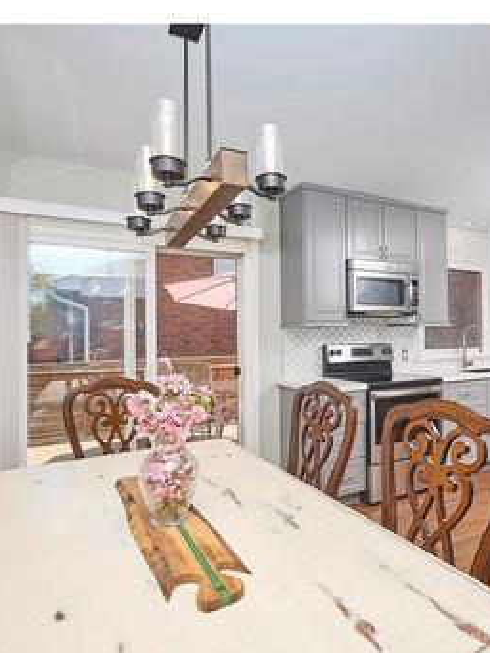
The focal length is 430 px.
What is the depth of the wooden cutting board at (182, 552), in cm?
93.9
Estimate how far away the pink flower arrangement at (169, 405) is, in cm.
110.6
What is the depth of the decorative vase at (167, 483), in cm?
110.3
